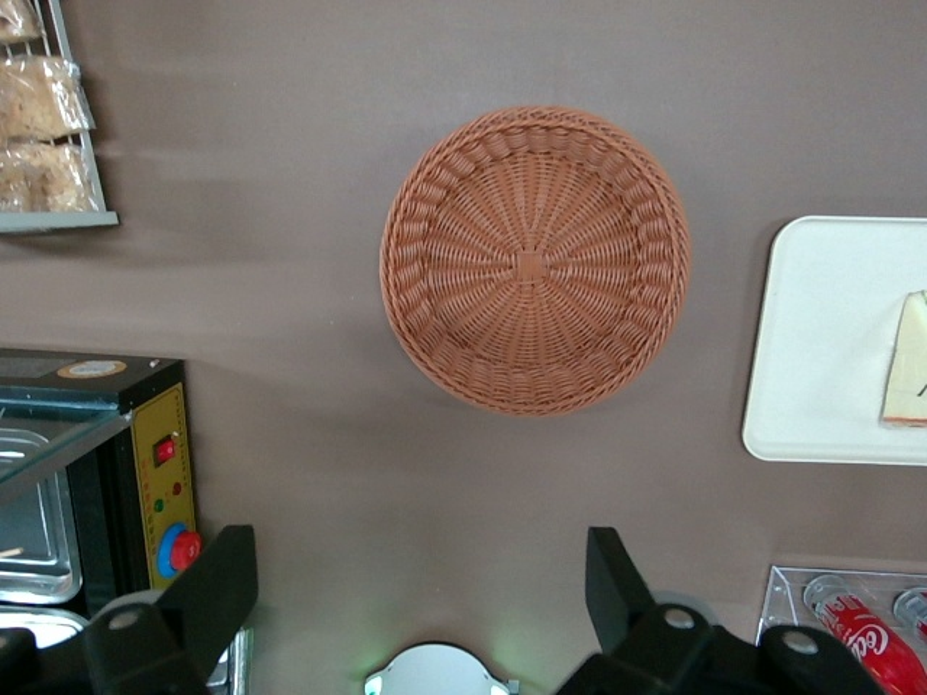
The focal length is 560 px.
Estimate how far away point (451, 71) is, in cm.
54.2
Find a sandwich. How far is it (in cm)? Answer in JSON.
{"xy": [904, 362], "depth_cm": 59.4}
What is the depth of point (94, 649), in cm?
9.7
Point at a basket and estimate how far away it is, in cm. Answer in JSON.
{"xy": [535, 261], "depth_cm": 57.0}
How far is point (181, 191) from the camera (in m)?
0.58
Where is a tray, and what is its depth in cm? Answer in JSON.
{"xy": [827, 340], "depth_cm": 59.2}
